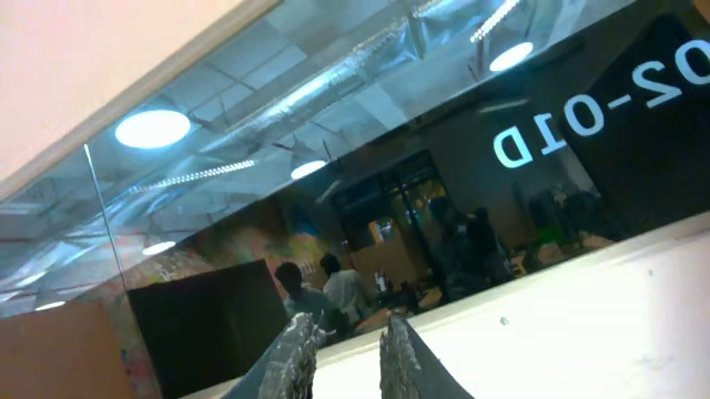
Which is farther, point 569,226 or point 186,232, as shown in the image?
point 186,232

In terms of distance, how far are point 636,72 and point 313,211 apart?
0.787m

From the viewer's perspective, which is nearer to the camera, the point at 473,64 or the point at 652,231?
the point at 652,231

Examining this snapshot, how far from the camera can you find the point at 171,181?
118.4 centimetres

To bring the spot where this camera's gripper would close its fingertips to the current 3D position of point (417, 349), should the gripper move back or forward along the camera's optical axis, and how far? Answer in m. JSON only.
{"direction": "back", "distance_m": 0.024}

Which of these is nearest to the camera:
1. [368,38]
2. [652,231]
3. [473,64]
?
[652,231]

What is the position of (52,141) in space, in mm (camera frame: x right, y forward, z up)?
(-964, 1148, 184)

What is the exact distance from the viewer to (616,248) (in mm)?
691

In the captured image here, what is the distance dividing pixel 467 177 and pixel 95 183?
1.239 metres

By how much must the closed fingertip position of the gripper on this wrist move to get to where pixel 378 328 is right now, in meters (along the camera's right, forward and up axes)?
(0.068, 0.809, -0.293)

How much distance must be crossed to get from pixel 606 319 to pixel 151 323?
1.235m

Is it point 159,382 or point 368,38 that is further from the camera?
point 159,382

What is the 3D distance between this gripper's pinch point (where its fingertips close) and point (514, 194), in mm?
783

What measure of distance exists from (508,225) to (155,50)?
3.421 feet

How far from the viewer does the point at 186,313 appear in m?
1.116

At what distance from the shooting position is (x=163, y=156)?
46.45 inches

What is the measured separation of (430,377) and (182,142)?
4.087 feet

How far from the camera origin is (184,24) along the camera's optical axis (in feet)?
3.198

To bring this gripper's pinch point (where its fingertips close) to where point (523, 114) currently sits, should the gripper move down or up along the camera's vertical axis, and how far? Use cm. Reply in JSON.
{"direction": "up", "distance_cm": 21.8}

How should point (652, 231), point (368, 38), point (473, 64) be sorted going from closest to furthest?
point (652, 231)
point (473, 64)
point (368, 38)

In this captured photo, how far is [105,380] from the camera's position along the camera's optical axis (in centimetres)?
100.2

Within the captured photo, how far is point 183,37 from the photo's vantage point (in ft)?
3.202

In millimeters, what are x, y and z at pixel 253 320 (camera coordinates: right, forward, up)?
(-288, 1051, -359)

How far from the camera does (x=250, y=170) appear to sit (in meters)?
1.088

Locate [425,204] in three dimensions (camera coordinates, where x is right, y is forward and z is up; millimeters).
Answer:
(178, 874, -15)

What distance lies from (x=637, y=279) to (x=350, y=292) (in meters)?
0.616

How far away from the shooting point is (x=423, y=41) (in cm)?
89.3
